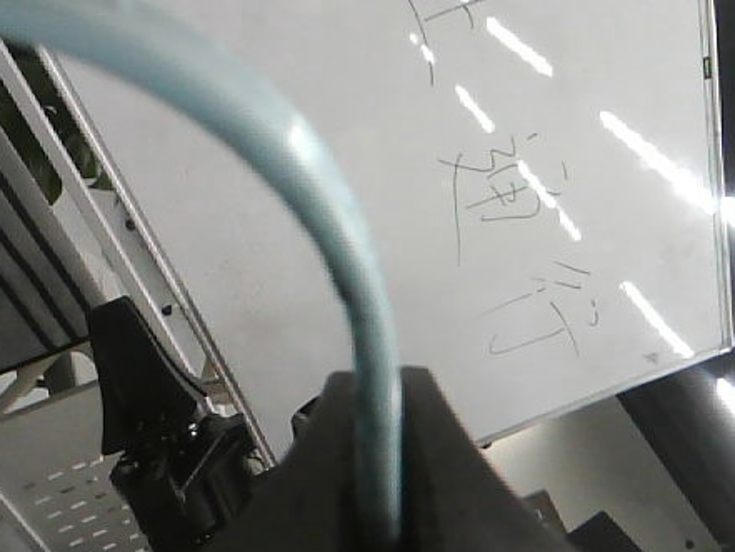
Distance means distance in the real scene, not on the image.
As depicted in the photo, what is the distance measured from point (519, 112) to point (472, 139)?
0.077 metres

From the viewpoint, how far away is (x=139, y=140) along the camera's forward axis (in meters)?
1.087

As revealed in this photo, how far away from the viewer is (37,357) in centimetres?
123.0

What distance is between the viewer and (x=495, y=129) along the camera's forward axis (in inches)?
46.67

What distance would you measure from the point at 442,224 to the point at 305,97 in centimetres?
30.1

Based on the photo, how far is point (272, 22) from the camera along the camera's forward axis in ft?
3.396

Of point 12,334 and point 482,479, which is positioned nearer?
point 482,479

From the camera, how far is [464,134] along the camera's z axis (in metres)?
1.179

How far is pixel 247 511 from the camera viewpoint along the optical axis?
0.080 meters

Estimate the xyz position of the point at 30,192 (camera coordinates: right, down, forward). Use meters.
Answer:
(-0.443, -0.110, 1.089)

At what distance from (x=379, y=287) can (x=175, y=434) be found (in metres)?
0.374

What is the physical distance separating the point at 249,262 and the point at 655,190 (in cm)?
64.9

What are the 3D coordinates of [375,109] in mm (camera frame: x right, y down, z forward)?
(11, -232, 1132)

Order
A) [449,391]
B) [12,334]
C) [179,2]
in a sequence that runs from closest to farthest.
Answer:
1. [179,2]
2. [12,334]
3. [449,391]

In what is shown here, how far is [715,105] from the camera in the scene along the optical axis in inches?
46.59

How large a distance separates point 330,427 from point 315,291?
117.3cm

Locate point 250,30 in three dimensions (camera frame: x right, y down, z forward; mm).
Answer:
(-149, -312, 1035)

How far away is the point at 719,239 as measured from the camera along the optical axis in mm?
1350

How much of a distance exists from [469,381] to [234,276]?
0.468m

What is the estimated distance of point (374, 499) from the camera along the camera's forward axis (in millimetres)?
98

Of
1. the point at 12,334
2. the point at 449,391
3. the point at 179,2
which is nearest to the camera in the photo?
the point at 179,2

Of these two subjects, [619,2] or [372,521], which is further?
[619,2]

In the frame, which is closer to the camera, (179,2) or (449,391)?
(179,2)
